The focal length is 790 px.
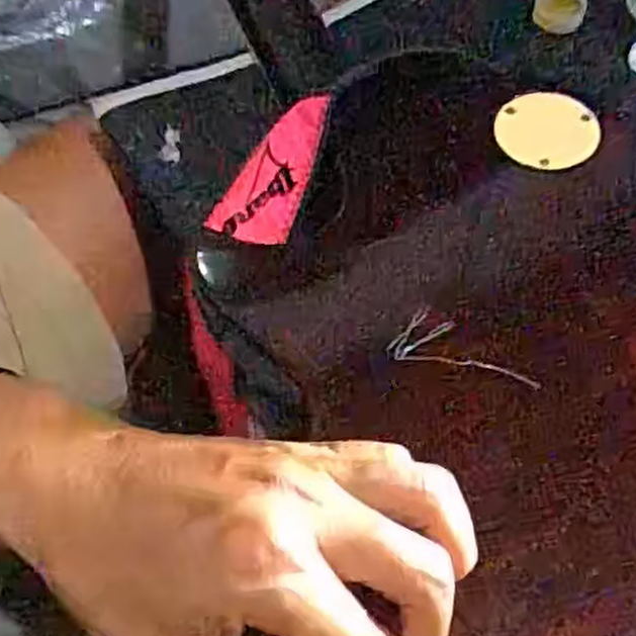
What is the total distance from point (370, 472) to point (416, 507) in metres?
0.017

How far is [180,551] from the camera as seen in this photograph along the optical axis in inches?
8.81

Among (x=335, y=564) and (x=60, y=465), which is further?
(x=60, y=465)

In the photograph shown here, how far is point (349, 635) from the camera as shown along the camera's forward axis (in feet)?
0.730

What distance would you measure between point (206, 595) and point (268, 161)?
0.257m

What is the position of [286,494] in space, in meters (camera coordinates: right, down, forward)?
(-0.009, 0.051, 0.230)

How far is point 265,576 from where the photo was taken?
211 mm

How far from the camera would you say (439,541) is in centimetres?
23.8

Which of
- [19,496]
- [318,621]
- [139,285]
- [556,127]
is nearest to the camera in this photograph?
[318,621]

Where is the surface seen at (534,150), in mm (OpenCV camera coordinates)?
(106, -82, 388)

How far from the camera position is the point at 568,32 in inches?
20.66

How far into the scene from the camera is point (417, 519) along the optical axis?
238 millimetres

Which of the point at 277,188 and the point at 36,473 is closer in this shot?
the point at 36,473

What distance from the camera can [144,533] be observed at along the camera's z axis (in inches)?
9.07

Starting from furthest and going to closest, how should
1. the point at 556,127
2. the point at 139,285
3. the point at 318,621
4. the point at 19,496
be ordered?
1. the point at 139,285
2. the point at 556,127
3. the point at 19,496
4. the point at 318,621

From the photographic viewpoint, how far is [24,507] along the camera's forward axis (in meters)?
0.250

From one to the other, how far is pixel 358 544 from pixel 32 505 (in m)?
0.103

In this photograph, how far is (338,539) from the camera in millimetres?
228

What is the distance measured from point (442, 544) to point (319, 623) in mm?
45

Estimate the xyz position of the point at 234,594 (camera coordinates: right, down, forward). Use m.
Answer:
(-0.023, 0.074, 0.214)

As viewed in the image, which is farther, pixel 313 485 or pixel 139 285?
pixel 139 285

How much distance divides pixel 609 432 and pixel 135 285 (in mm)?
322
